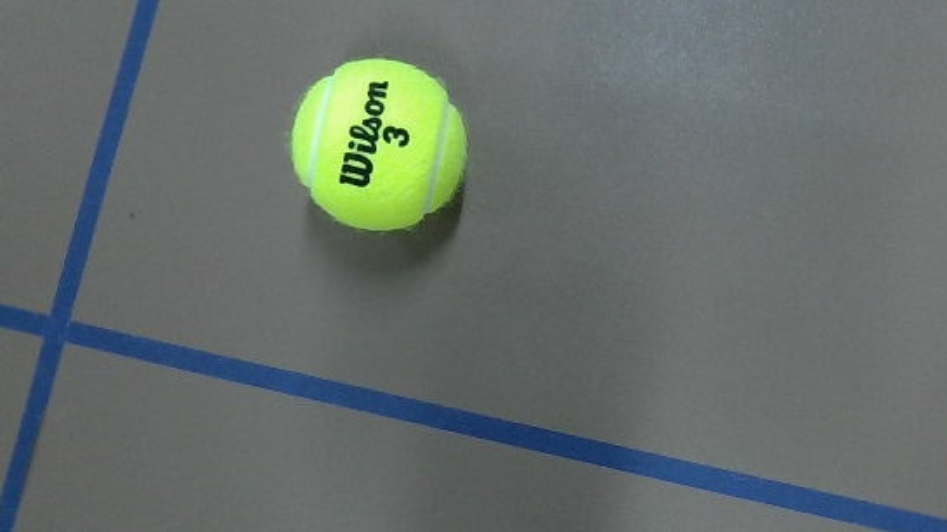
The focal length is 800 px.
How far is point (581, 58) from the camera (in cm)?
36.0
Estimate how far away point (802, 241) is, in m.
0.345
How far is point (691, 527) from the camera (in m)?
0.336
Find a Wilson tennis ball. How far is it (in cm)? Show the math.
Position in the image: (378, 136)
Edge pixels: (292, 144), (465, 144)
Apparent size = 465 - 292 = 173 px
Real size ≈ 6.6 cm
Distance = focal length · real size / apparent size = 800 · 6.6 / 173 = 30.5 cm
